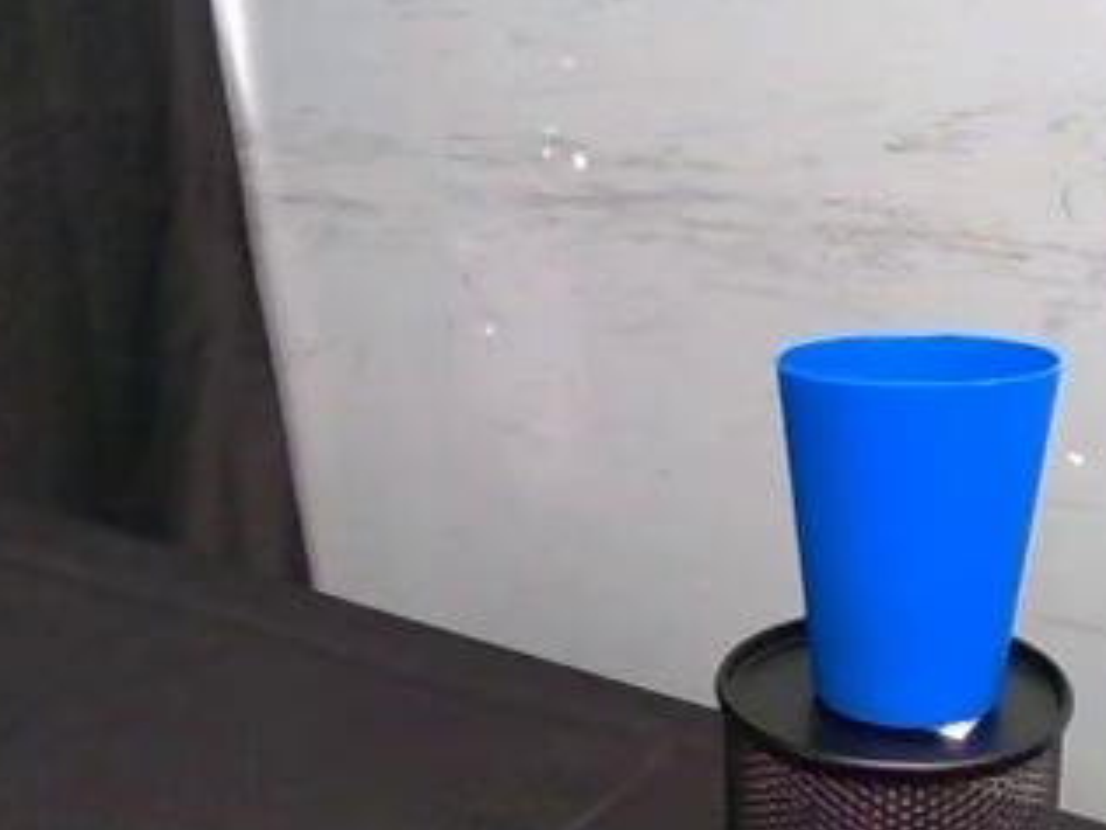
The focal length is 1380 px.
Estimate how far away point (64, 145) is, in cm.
90.7
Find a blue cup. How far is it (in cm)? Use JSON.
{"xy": [915, 429], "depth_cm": 28.5}
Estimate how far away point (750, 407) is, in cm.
82.1
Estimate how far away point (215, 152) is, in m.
0.994
